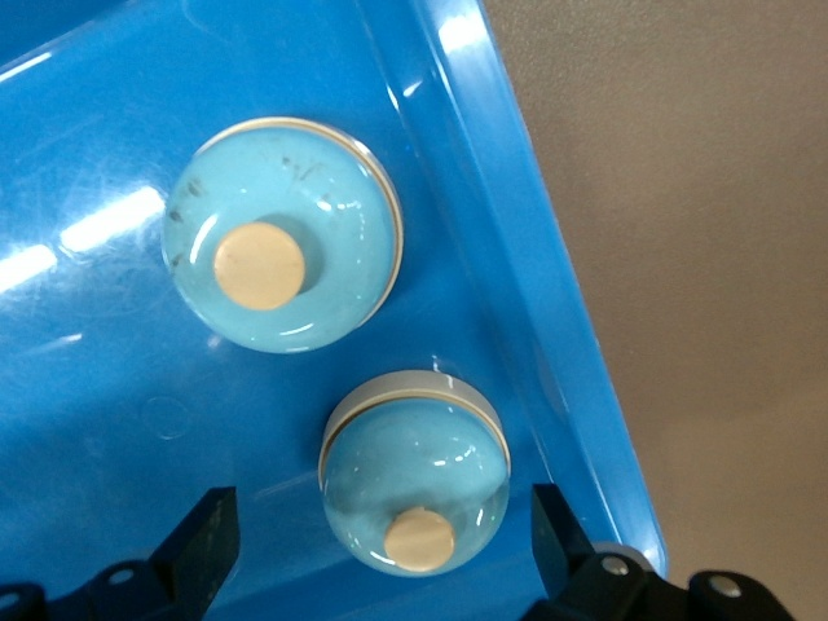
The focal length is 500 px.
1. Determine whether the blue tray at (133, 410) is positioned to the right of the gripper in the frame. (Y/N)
N
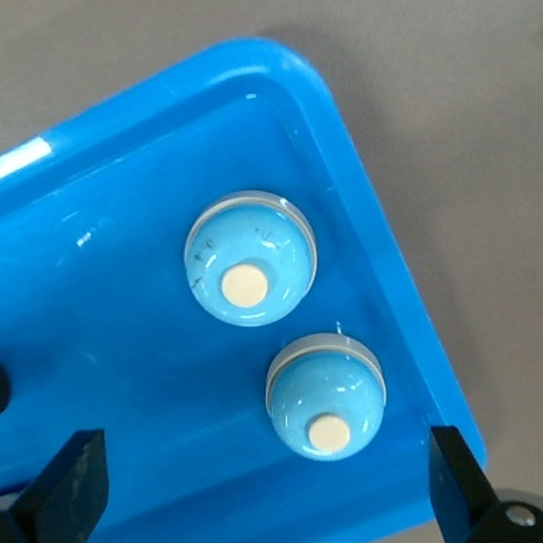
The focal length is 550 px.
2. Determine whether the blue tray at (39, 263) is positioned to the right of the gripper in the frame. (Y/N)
N
